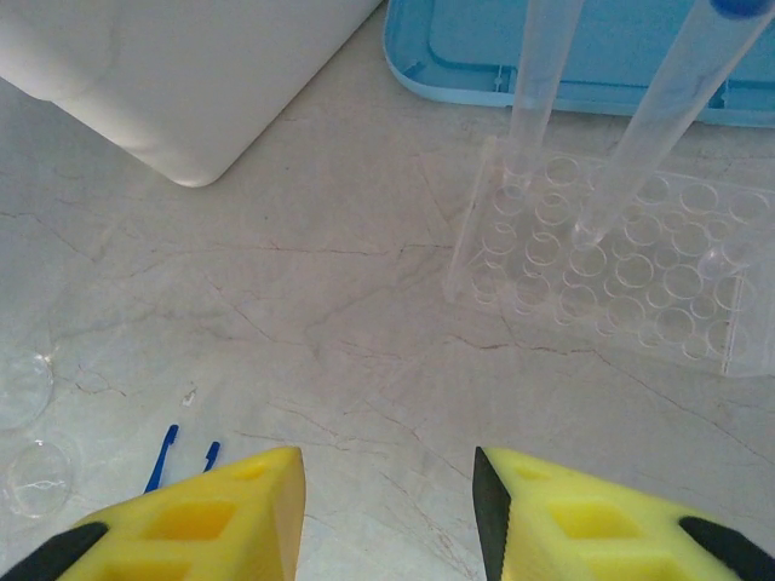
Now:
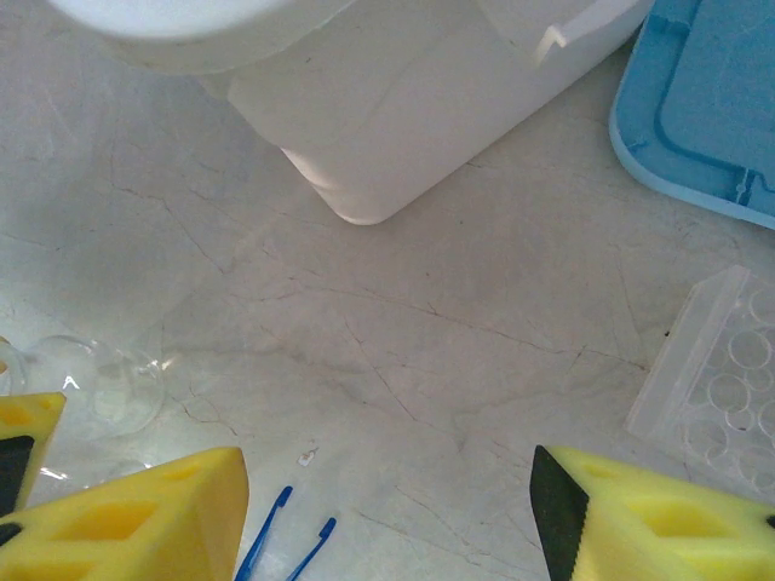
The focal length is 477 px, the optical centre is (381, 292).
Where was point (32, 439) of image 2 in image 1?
out of view
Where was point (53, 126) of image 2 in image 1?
out of view
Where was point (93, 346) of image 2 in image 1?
out of view
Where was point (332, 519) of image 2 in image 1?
[215, 443]
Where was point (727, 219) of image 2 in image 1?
[501, 112]
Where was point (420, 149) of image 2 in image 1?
[208, 102]
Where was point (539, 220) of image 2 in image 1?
[350, 151]
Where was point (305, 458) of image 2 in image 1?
[187, 399]
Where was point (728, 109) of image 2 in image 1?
[483, 24]
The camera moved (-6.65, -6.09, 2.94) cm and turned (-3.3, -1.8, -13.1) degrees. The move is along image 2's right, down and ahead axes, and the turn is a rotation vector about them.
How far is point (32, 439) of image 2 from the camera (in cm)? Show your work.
Match in image 1: out of view, so can't triangulate
Depth by eye ≈ 14.9 cm
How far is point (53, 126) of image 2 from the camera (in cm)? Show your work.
Match in image 1: out of view, so can't triangulate
Depth by eye ≈ 28.9 cm
